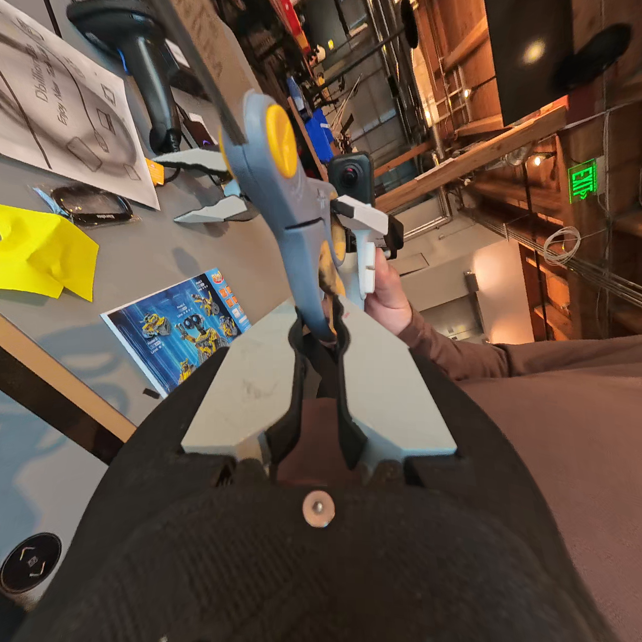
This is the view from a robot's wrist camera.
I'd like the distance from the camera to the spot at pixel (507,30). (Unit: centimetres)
approx. 234.2 centimetres
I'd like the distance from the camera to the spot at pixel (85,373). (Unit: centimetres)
approx. 21.4 centimetres
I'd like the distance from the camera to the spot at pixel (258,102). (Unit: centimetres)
approx. 6.8 centimetres
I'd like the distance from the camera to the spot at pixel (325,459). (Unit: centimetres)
approx. 26.1 centimetres
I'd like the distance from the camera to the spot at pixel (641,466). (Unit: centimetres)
approx. 16.9 centimetres
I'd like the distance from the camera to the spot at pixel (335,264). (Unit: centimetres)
approx. 14.0 centimetres
